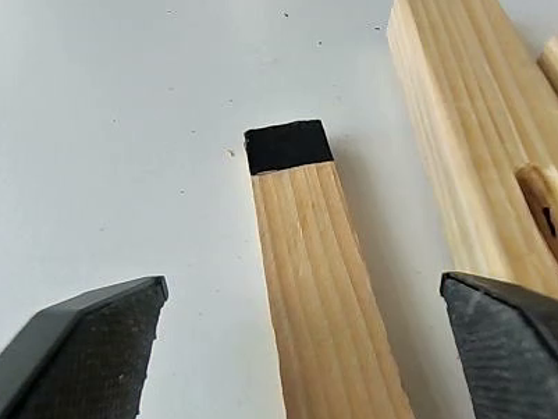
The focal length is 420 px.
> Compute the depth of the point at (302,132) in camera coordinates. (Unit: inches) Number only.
5.6
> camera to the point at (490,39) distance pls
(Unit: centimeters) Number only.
14.6
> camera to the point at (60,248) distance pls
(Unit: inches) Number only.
5.0
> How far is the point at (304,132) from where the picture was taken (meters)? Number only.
0.143
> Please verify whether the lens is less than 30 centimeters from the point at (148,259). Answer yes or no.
Yes.
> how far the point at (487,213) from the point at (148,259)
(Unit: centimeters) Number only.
9.3
